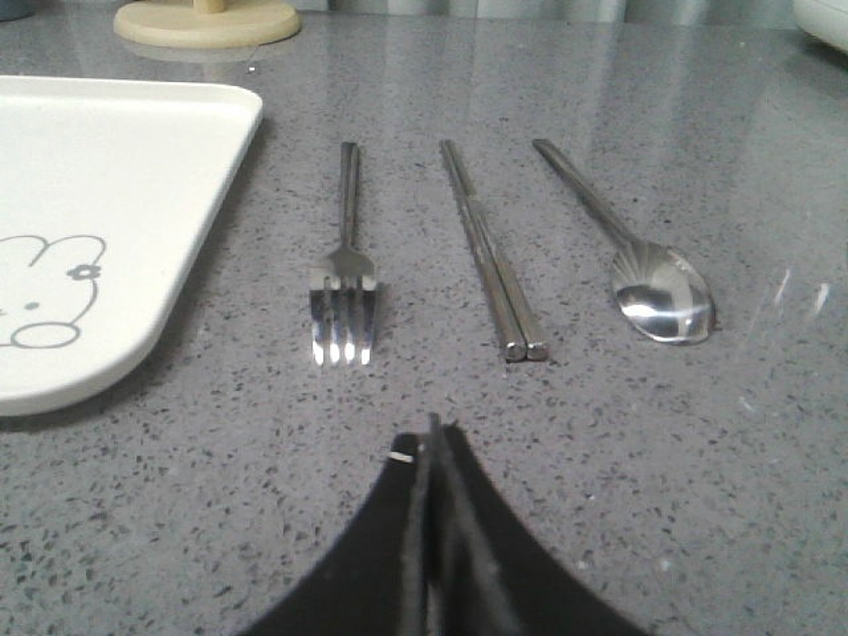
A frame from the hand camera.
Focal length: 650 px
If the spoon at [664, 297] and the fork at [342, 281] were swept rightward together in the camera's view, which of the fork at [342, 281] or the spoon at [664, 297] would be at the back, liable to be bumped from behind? the fork
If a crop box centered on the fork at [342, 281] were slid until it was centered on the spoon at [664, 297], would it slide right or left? right
